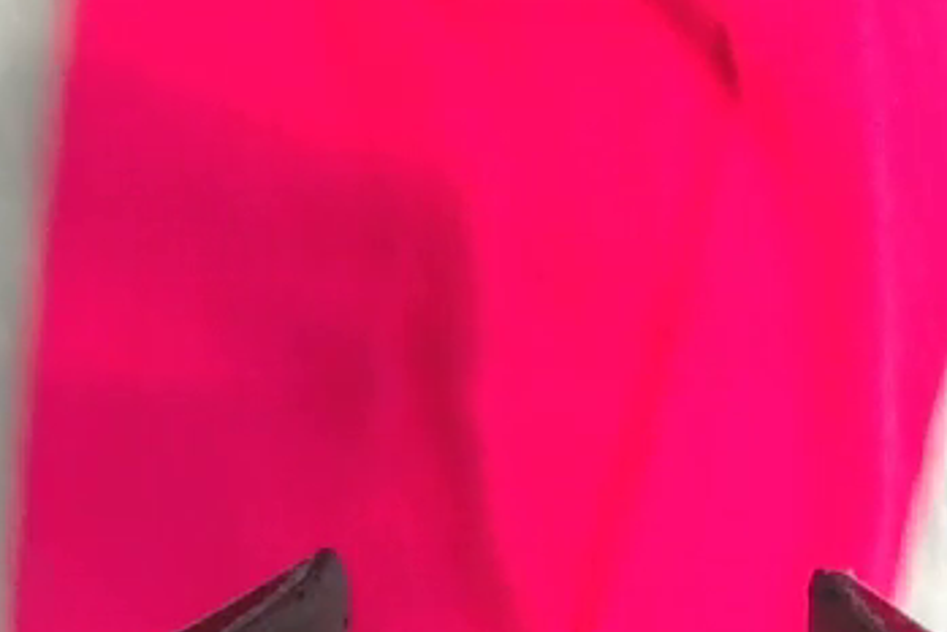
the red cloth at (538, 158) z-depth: 234 mm
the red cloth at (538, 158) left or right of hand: left
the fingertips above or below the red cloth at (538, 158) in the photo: below
